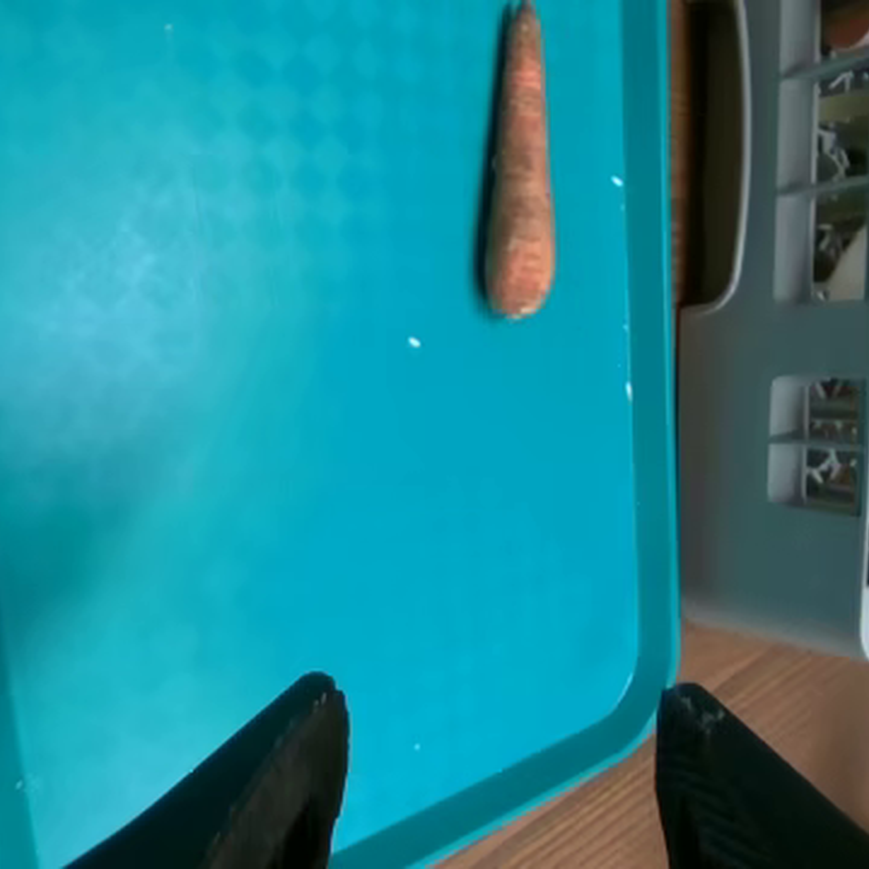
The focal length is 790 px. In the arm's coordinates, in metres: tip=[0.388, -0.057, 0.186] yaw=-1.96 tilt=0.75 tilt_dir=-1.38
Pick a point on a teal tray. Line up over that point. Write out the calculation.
Teal tray: at (273, 471)
Going straight down, the gripper lands at: (123, 504)
Error right in the picture ≈ 0.049 m
Error up in the picture ≈ 0.007 m
Picture right, in the arm's axes = (cos(yaw), sin(yaw)) = (cos(-1.96), sin(-1.96)) = (-0.379, -0.925)
Picture up, in the arm's axes = (-sin(yaw), cos(yaw)) = (0.925, -0.379)
Move = error right × picture right + error up × picture up = 0.049 × (-0.379, -0.925) + 0.007 × (0.925, -0.379) = (-0.012, -0.048) m
New position = tip + move = (0.388, -0.057) + (-0.012, -0.048) = (0.376, -0.105) m
Length of the move = √((-0.012)² + (-0.048)²) = 0.049 m
Lined up before moving (within 0.02 m)? 0.049 ≥ 0.02, so no
